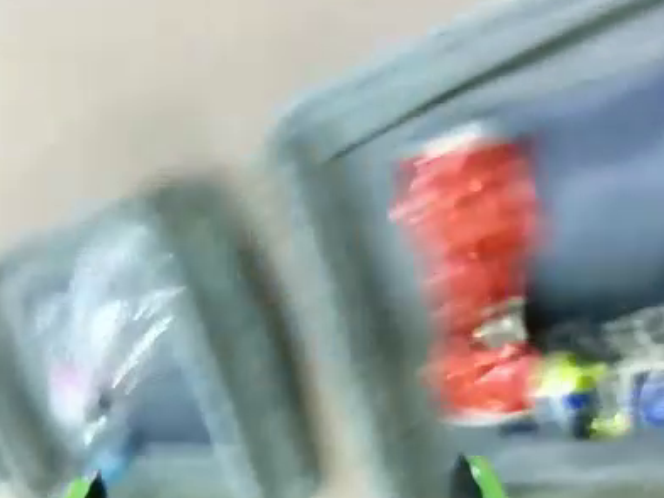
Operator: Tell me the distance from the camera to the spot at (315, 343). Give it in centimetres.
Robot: About 36.4 cm.
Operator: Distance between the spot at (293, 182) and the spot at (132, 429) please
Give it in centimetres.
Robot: About 30.0 cm.
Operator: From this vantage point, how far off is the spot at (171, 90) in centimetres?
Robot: About 37.7 cm.
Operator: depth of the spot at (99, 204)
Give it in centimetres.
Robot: About 43.5 cm.
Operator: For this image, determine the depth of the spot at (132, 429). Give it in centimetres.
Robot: About 46.6 cm.
